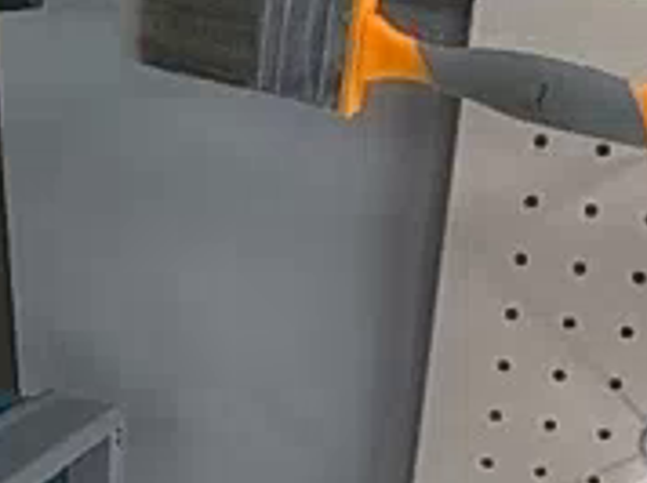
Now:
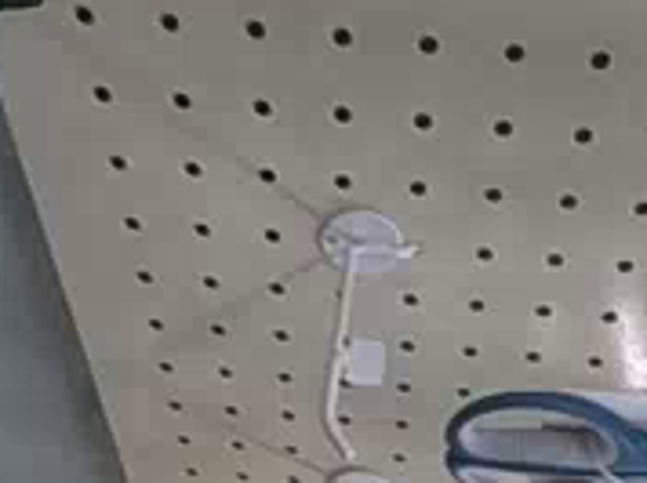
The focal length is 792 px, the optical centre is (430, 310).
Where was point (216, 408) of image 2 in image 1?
out of view
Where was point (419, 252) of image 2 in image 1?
out of view
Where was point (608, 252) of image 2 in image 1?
out of view
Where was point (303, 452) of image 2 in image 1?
out of view
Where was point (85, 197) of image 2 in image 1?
[466, 392]
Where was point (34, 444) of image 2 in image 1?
out of view
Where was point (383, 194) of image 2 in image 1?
out of view
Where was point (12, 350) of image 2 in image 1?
out of view
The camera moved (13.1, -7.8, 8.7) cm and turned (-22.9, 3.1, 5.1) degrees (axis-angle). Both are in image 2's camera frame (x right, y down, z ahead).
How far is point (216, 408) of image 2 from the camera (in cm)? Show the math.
Match in image 1: out of view, so can't triangulate
Estimated depth ≈ 40.2 cm
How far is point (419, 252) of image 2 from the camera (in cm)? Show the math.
Match in image 1: out of view, so can't triangulate
Estimated depth ≈ 32.4 cm
